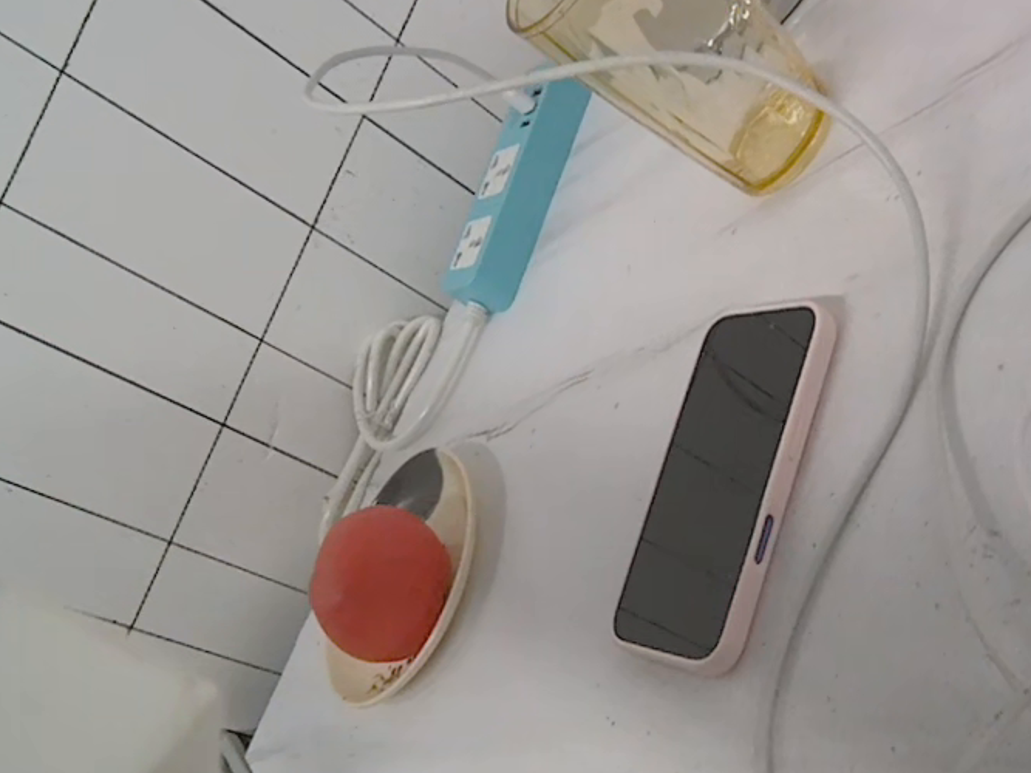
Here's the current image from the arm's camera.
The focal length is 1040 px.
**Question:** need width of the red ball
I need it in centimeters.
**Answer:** Side to side, the width of the red ball is about 7.2 cm.

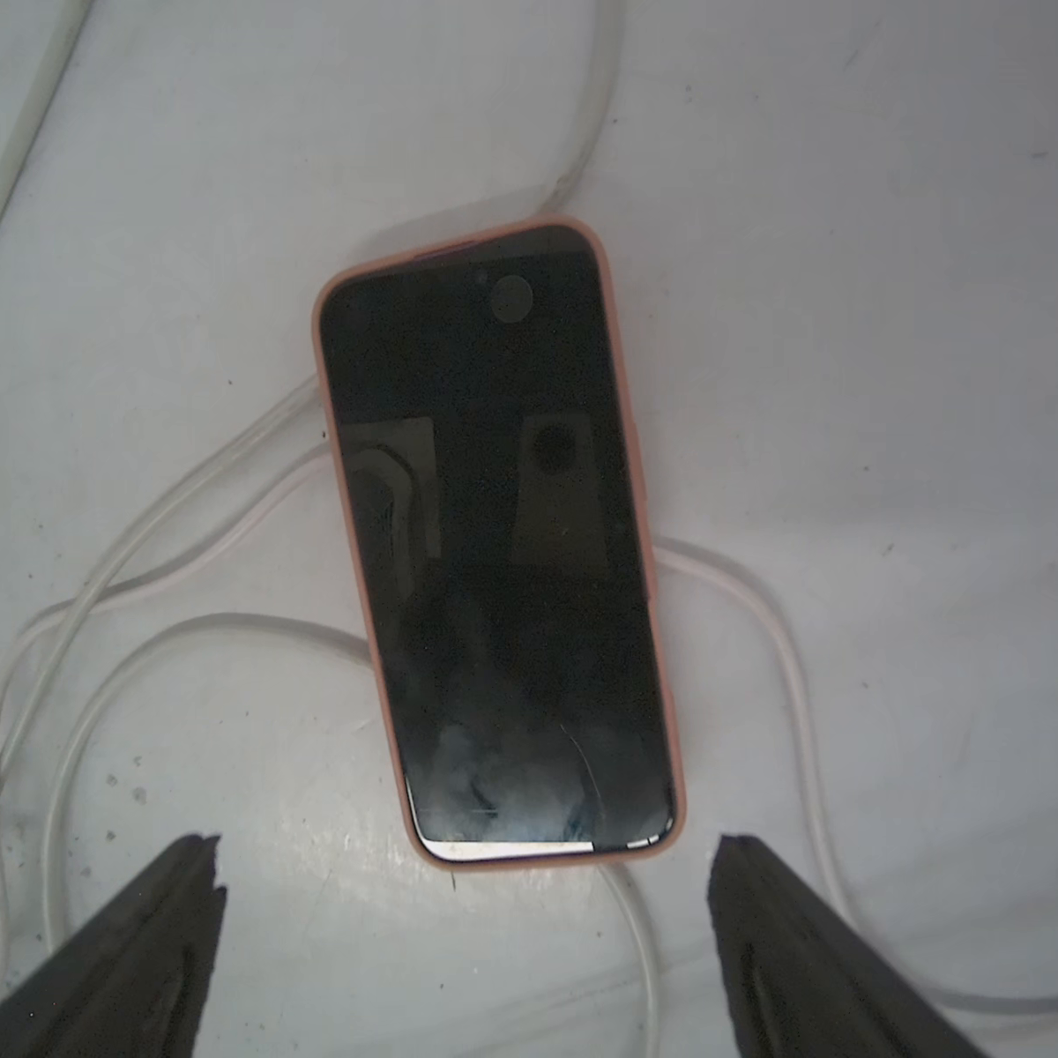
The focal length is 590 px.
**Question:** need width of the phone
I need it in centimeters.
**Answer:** Side to side, the width of the phone is about 7.3 cm.

